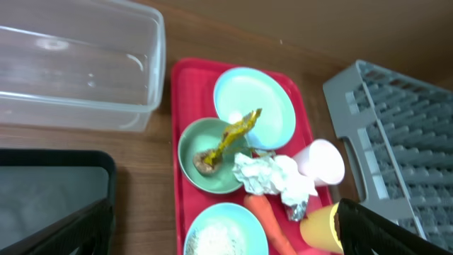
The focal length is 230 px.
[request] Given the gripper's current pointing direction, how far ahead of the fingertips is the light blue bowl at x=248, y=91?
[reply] Close to 40.3 cm.
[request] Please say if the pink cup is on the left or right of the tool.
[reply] The pink cup? right.
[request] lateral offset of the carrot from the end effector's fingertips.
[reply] Maybe 4.6 cm to the right.
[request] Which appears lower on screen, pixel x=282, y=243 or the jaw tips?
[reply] In the image, pixel x=282, y=243 appears lower than the jaw tips.
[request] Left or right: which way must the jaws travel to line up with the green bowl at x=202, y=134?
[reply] My answer: left.
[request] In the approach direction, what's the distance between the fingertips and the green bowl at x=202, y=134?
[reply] Close to 27.1 cm.
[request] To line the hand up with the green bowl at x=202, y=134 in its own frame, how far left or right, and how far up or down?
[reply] Shift 4.2 cm to the left and 10.8 cm down.
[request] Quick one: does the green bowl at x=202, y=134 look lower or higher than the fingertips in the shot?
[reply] The green bowl at x=202, y=134 is higher in the shot.
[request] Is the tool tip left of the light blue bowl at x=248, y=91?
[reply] Yep.
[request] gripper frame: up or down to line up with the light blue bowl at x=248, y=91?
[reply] Move the gripper down.
